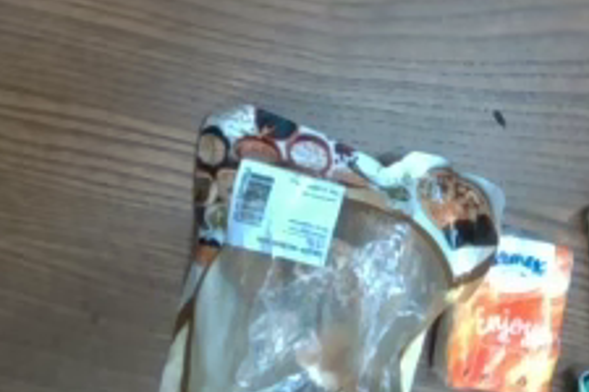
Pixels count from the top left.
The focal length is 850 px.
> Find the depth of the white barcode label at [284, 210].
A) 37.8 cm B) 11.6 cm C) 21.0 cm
A
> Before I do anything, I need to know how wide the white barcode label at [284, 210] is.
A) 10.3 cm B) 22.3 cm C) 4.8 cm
C
